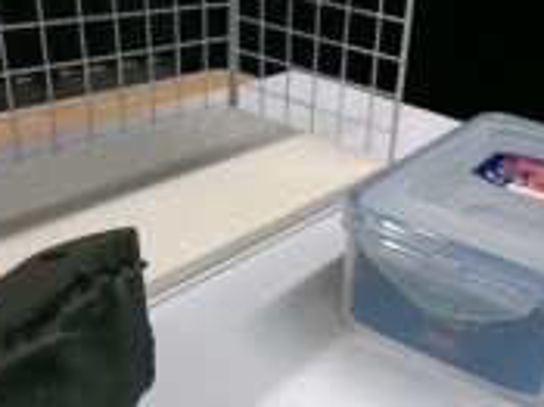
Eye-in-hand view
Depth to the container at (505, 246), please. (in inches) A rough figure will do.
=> Roughly 11in.
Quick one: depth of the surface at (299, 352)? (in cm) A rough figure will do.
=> Roughly 31cm.
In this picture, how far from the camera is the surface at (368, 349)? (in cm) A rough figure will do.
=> Roughly 32cm.
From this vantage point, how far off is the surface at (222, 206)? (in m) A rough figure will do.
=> Roughly 0.41m.
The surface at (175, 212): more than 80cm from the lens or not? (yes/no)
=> No.
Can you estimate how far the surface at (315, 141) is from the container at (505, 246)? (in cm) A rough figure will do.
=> Roughly 26cm.
